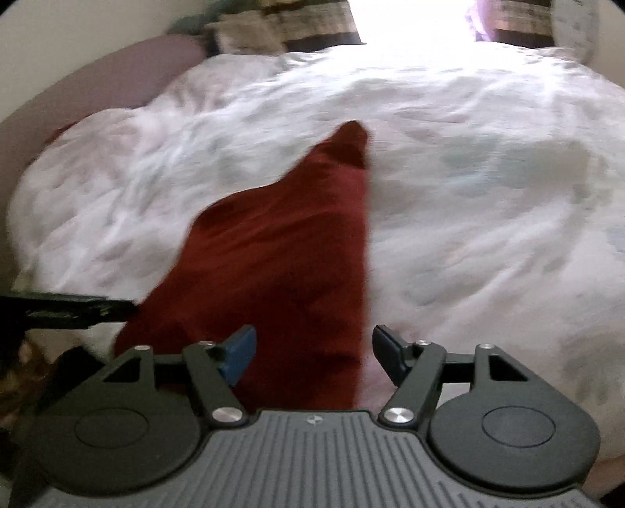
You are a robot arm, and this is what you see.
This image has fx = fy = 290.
Prompt: Give a pixel on the bedspread, and its distance along the optical axis in inches.
Response: (488, 195), 11 in

Prompt: Which is the more distant of point (507, 229) and point (386, 181)? Tell me briefly.
Response: Point (386, 181), by depth.

Prompt: Point (202, 30) — depth (inches)? A rough figure will do. Tell me briefly.
Response: Around 55 in.

